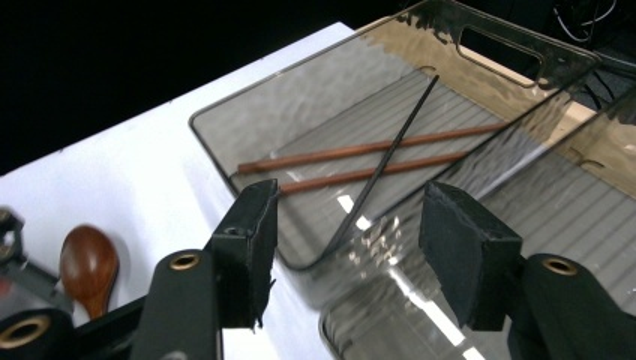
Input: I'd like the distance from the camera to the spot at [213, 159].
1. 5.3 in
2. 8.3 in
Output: 2.
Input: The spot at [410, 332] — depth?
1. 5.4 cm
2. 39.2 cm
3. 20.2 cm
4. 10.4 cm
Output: 3.
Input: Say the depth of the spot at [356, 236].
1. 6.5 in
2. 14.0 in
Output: 1.
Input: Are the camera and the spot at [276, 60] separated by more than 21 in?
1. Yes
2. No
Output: 2.
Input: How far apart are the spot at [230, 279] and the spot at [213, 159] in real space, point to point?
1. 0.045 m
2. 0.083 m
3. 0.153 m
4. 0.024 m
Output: 3.
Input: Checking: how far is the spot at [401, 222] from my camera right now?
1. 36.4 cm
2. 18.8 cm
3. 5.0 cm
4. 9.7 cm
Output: 2.
